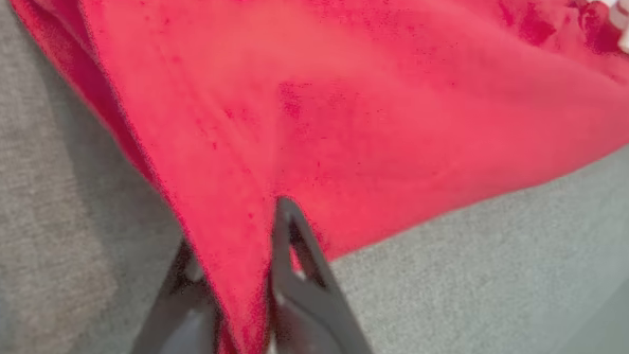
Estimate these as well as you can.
Input: From where the camera sits, does the point at x=506, y=253 lie nearer than the point at x=77, y=208?
Output: No
Input: Relative to the camera, is the point at x=53, y=100 farther off than the point at x=545, y=273?
Output: No
Input: Please verify whether the lens is less than 3 in from the point at x=111, y=346.
Output: No
